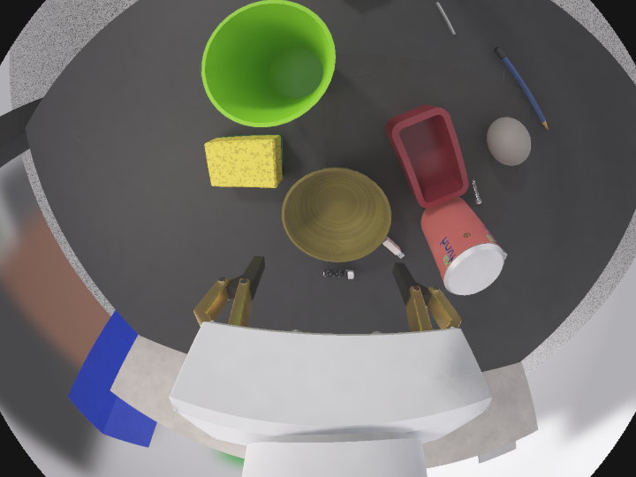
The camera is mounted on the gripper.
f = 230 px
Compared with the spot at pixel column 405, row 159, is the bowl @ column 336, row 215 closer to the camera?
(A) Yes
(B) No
(B) No
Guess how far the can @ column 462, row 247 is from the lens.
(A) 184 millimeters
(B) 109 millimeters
(A) 184 millimeters
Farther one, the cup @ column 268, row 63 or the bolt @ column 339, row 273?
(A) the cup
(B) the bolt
(B) the bolt
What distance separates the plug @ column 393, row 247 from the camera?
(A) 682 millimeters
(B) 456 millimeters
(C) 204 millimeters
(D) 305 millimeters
(D) 305 millimeters
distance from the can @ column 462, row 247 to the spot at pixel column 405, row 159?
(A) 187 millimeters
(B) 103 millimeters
(B) 103 millimeters
